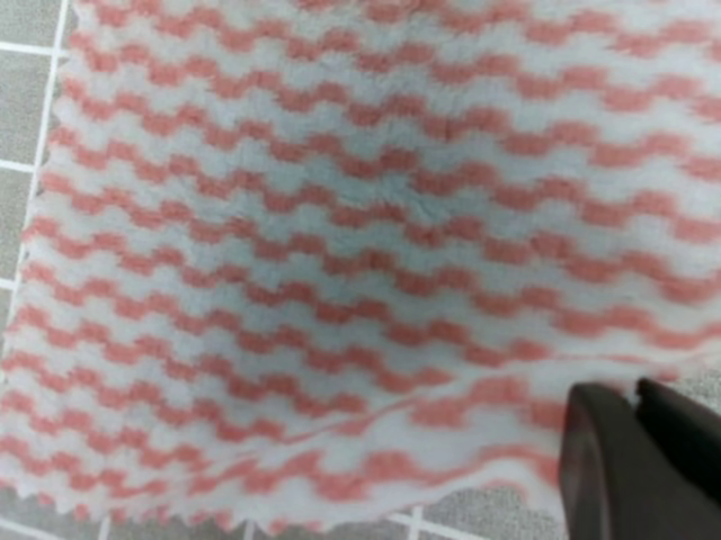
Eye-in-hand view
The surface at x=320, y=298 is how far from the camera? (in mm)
197
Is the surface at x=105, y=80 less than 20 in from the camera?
yes
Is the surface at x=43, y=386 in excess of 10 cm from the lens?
yes
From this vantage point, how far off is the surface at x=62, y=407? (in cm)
22.1
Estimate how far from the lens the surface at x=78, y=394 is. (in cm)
21.9
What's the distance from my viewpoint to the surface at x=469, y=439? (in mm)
153
